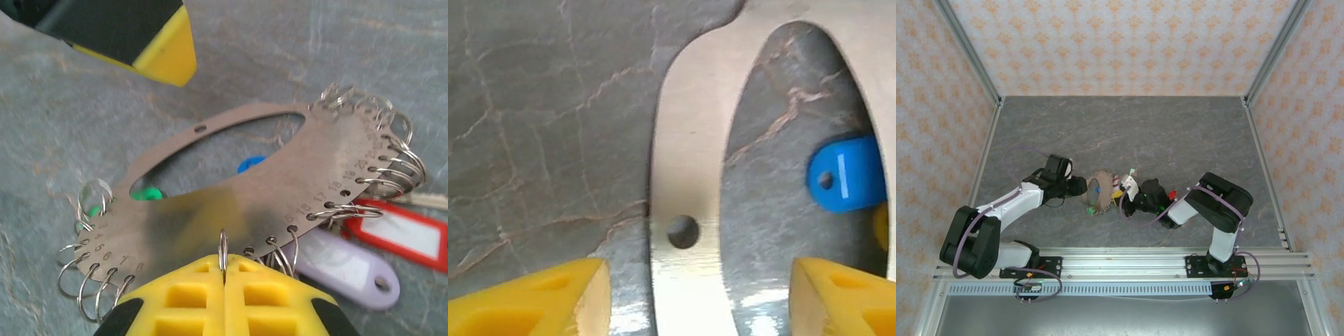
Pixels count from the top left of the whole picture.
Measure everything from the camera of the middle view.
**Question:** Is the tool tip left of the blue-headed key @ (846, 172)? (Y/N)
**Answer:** Y

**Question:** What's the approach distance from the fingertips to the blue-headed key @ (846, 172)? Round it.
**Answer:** 2in

